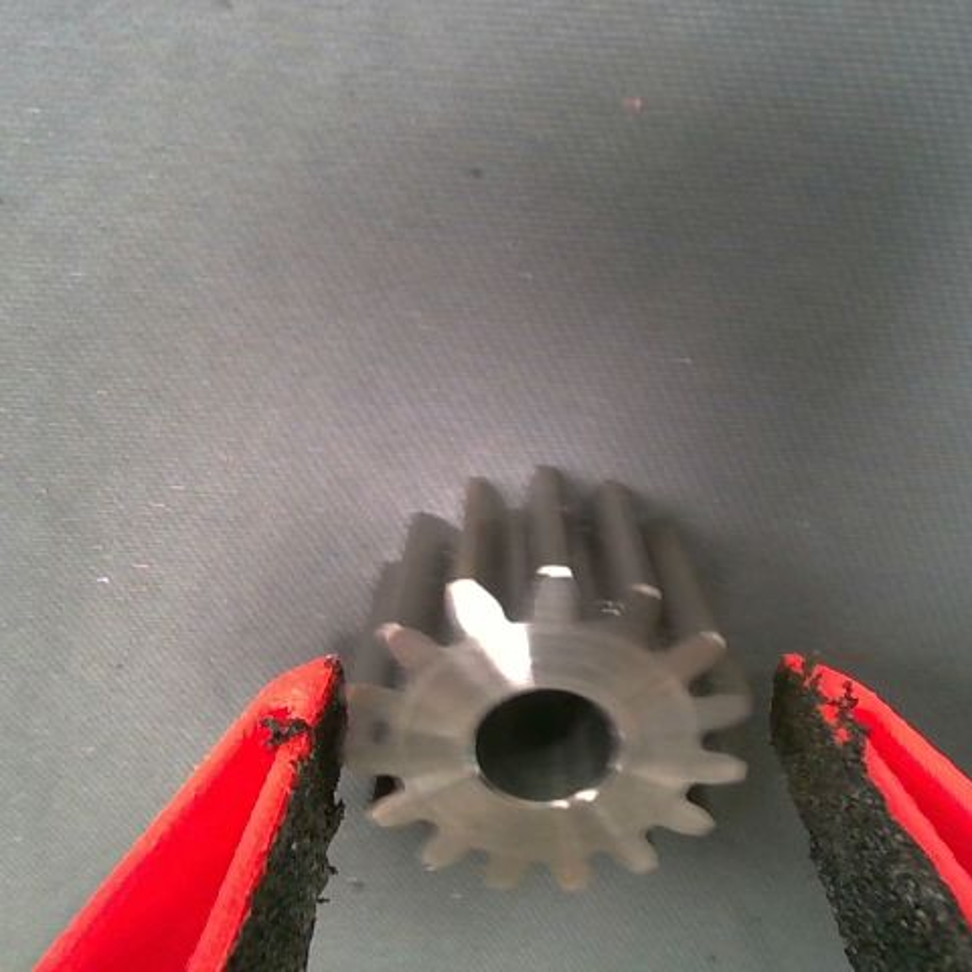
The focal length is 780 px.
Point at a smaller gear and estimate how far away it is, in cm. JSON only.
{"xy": [543, 721], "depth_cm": 9.0}
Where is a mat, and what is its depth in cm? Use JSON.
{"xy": [487, 244], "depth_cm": 8.6}
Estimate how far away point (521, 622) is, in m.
0.08
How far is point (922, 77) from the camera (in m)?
0.08
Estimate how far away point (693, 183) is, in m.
0.08
